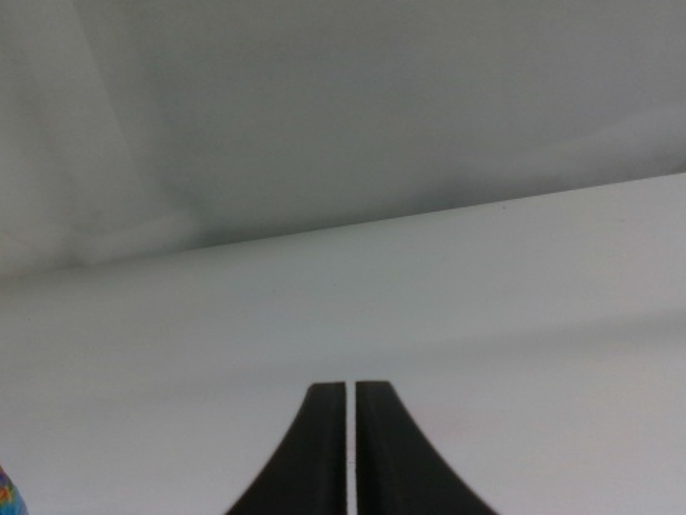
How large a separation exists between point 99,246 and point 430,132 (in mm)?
351

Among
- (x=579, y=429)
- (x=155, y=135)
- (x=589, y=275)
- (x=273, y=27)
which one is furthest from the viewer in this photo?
(x=155, y=135)

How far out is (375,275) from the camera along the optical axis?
51.8cm

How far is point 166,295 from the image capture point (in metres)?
0.56

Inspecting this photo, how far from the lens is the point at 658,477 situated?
30.7 centimetres

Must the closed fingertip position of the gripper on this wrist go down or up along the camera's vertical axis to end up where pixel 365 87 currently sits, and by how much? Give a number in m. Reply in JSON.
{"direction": "up", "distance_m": 0.178}

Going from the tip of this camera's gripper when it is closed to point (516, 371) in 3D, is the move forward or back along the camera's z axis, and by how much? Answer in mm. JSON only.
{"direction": "forward", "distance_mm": 269}

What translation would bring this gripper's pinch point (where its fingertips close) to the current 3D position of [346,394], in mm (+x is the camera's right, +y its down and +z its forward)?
(-4, -9, -11)

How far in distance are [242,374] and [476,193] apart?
29.1cm

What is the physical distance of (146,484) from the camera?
0.37 meters

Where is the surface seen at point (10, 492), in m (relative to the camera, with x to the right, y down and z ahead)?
(-0.172, 0.122, 0.334)

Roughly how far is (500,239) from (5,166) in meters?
0.46

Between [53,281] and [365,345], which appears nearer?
[365,345]

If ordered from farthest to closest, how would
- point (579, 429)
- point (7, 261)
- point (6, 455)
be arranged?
point (7, 261) → point (6, 455) → point (579, 429)

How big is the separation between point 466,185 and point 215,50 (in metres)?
0.25

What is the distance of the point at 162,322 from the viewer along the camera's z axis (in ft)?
1.71

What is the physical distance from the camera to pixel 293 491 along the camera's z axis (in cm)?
7.9

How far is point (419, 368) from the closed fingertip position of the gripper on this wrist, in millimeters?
295

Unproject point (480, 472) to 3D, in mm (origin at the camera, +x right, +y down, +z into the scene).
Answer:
(69, 108, 328)

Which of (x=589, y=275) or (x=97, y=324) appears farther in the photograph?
(x=97, y=324)

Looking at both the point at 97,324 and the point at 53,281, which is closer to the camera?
the point at 97,324

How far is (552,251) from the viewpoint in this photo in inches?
19.56

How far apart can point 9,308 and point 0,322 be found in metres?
0.02

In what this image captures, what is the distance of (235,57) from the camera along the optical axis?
55.1 centimetres

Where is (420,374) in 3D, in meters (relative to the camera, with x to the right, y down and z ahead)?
(0.048, 0.072, 0.402)

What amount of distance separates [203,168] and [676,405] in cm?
43.5

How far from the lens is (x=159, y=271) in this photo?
0.60 m
